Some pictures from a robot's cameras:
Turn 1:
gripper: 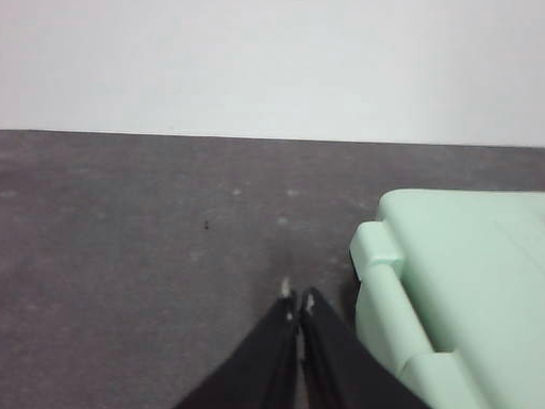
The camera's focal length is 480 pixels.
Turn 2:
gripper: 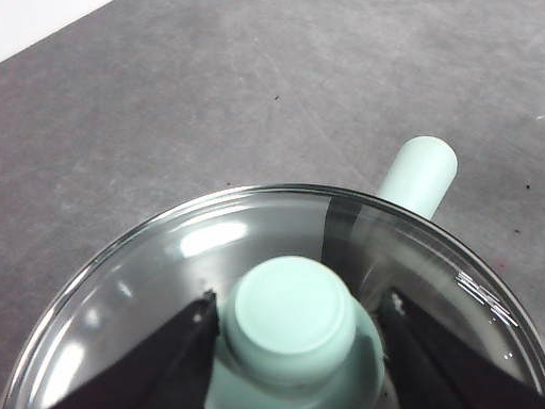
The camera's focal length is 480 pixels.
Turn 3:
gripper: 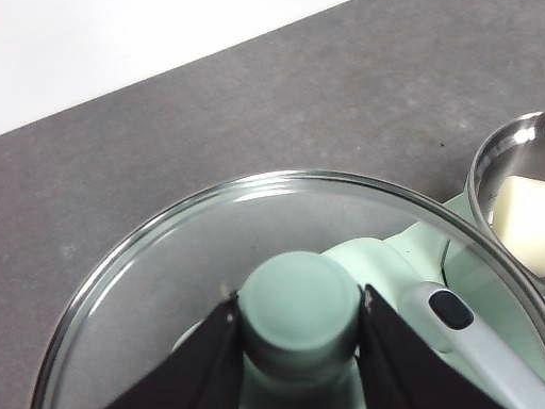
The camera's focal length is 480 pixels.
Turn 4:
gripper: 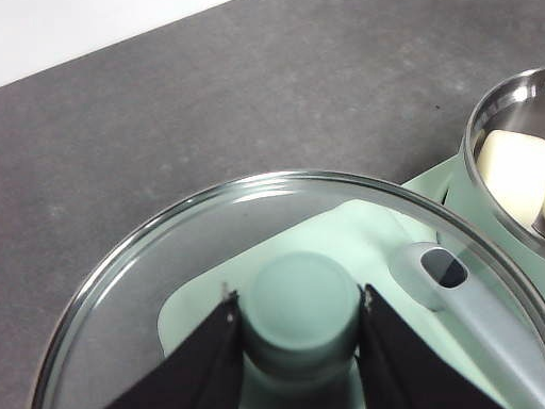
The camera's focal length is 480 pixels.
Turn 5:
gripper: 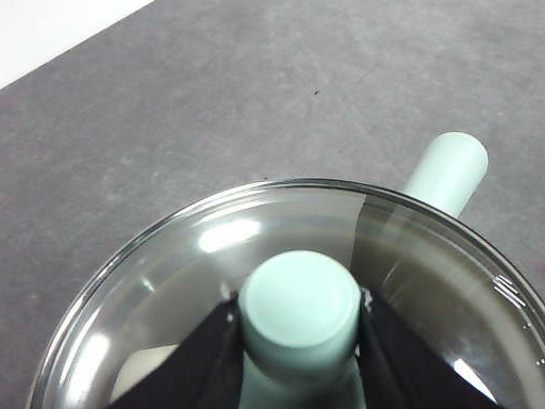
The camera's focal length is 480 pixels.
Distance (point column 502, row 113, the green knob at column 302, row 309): 396 millimeters.
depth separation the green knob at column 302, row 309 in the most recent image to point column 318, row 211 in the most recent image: 84 millimeters.
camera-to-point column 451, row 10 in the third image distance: 632 millimeters.
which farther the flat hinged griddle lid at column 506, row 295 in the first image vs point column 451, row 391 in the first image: The flat hinged griddle lid at column 506, row 295 in the first image.
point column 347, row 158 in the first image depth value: 657 millimeters.
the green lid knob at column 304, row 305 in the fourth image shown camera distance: 109 millimeters.
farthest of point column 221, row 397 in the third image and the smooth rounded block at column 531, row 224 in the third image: The smooth rounded block at column 531, row 224 in the third image.
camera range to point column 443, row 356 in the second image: 85 millimeters.
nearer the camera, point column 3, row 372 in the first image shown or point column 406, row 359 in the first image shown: Point column 406, row 359 in the first image shown.
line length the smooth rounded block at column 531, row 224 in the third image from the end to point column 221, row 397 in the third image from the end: 258 millimeters.
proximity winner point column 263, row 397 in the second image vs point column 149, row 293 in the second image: Point column 263, row 397 in the second image.
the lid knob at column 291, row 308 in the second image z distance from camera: 112 millimeters.
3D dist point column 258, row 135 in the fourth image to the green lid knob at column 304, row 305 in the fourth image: 376 millimeters.
